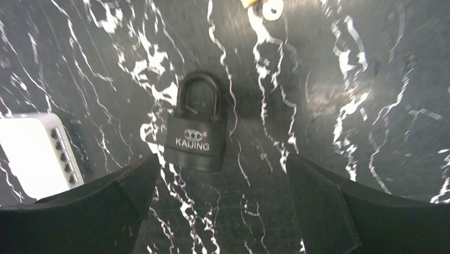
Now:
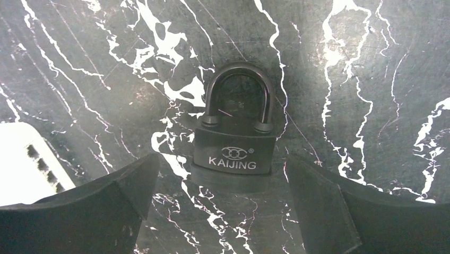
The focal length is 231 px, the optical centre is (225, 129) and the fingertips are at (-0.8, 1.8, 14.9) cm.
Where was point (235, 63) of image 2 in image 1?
[197, 73]
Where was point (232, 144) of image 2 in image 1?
[191, 127]
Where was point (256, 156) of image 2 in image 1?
[208, 138]
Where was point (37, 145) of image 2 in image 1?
[59, 130]
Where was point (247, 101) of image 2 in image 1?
[208, 102]
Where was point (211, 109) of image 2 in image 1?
[181, 103]
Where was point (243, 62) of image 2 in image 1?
[202, 72]
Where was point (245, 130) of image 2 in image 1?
[201, 118]
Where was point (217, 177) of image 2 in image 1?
[181, 156]
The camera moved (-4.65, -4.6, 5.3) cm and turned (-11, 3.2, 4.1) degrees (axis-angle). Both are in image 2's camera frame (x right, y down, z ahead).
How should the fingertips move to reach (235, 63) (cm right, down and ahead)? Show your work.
Same point in image 1: (197, 73)
Lens distortion: small
Without the rotation = (197, 73) rotated by (11, -3.2, -4.1) degrees = (175, 25)
Parallax in x = 175 - 235 = -60 px
Pixels from centre = 175 - 225 = -50 px
Depth = (focal length * move right - pixels from centre * move ahead) / parallax = (231 * (-4.65) - (-50) * 5.3) / (-60) = (-1074.15 - (-265)) / (-60) = -809.15 / (-60) = 13.5 cm
Right of the camera = (x - centre x) * depth / focal length = (235 - 225) * 13.5 / 231 = 0.6 cm
Down from the camera = (y - centre y) * depth / focal length = (63 - 129) * 13.5 / 231 = -3.9 cm
From the fingertips = (right, down, depth) - fingertips = (0.6, -3.9, 13.5) - (-0.8, 1.8, 14.9) = (1.4, -5.7, -1.4) cm
Between the fingers? no
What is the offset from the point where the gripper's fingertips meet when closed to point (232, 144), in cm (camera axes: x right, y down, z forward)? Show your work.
Same point in image 1: (191, 127)
Lens distortion: small
Without the rotation = (191, 127) rotated by (11, -3.2, -4.1) degrees = (175, 85)
Parallax in y = 85 - 144 = -59 px
Pixels from centre = 85 - 129 = -44 px
Depth = (focal length * move down - pixels from centre * move ahead) / parallax = (231 * (-4.6) - (-44) * 5.3) / (-59) = (-1062.6 - (-233.2)) / (-59) = -829.4 / (-59) = 14.1 cm
Right of the camera = (x - centre x) * depth / focal length = (232 - 225) * 14.1 / 231 = 0.4 cm
Down from the camera = (y - centre y) * depth / focal length = (144 - 129) * 14.1 / 231 = 0.9 cm
From the fingertips = (right, down, depth) - fingertips = (0.4, 0.9, 14.1) - (-0.8, 1.8, 14.9) = (1.2, -0.9, -0.8) cm
Between the fingers? maybe
